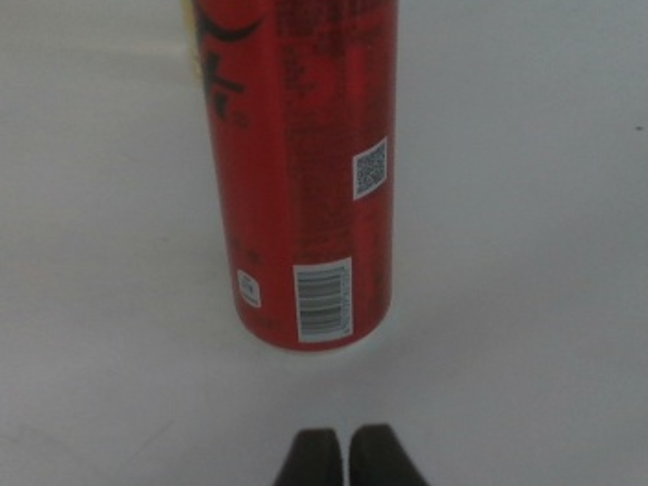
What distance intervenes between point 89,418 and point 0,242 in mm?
112

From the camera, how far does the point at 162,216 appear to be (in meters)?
0.359

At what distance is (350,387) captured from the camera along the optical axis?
27.9 centimetres

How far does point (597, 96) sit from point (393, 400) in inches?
8.86

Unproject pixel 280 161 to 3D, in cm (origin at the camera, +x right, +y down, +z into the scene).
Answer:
(-1.2, -2.3, 23.4)

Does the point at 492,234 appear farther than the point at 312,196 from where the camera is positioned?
Yes

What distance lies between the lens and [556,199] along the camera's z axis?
14.03 inches

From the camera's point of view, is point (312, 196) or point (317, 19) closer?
point (317, 19)

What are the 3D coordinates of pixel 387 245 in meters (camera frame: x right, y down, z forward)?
(0.021, 0.001, 0.279)

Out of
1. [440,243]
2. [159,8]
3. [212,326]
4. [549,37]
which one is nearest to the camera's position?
[212,326]

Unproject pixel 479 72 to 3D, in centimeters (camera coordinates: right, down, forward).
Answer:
(8.3, -9.1, 44.9)

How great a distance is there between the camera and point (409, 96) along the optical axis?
1.419 ft

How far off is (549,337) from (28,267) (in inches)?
7.98

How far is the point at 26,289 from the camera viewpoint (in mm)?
323

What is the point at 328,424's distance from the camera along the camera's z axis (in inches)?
10.47

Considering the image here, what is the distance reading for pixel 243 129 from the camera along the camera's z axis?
23.1cm

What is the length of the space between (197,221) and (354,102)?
14.6 cm

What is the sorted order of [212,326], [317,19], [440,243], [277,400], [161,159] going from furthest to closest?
[161,159] > [440,243] > [212,326] > [277,400] > [317,19]

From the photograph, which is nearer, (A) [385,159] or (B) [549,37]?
(A) [385,159]

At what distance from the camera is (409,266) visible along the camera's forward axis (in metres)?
0.326

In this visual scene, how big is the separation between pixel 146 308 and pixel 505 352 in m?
0.133

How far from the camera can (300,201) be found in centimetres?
24.4

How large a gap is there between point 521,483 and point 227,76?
0.474ft
